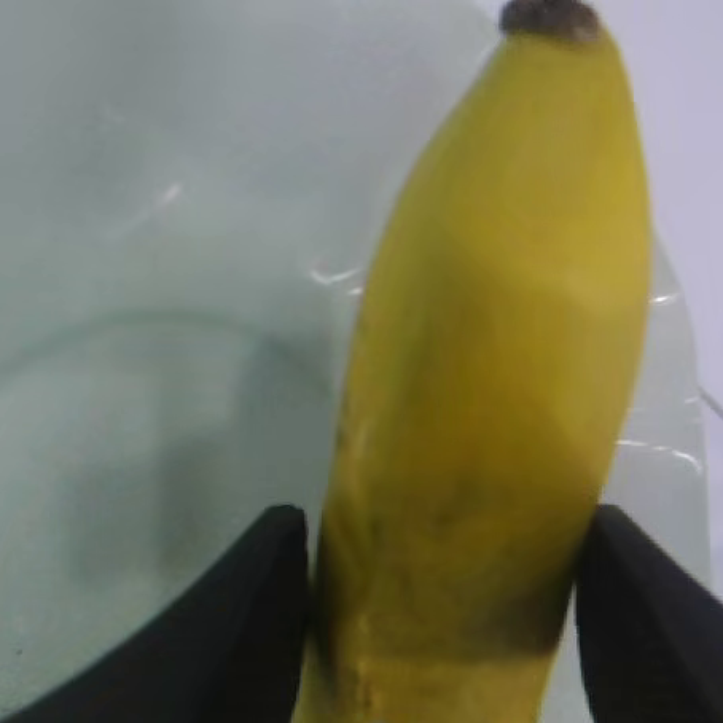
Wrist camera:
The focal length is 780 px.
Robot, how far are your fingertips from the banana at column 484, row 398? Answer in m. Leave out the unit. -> 0.039
